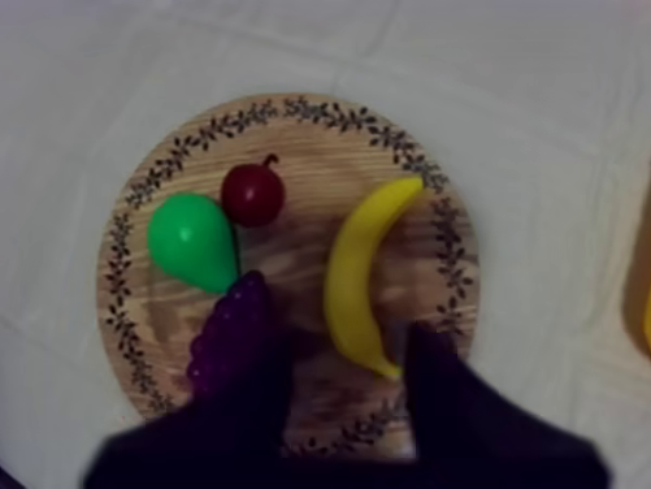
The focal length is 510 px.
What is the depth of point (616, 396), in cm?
36.7
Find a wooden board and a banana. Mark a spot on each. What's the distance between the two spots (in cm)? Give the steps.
Wooden board: at (342, 150), depth ≈ 38.9 cm
Banana: at (355, 329), depth ≈ 34.5 cm
Difference in the image plane ≈ 13.2 cm
Depth difference = 38.9 − 34.5 = 4.4 cm
Total distance = √(difference in the image plane² + depth difference²) = √(13.2² + 4.4²) = 13.9 cm
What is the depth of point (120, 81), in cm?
41.0
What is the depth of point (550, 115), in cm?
40.3
